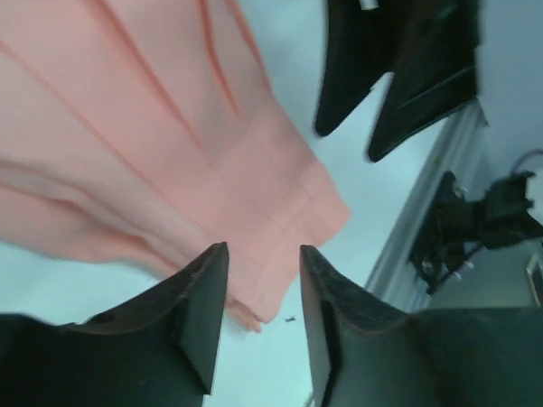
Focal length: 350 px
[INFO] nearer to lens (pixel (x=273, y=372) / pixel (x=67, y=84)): pixel (x=67, y=84)
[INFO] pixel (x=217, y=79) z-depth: 32 cm
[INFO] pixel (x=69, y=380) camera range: 4 cm
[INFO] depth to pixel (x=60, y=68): 24 cm
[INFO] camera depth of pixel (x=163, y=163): 28 cm
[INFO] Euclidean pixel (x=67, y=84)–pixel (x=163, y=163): 8 cm
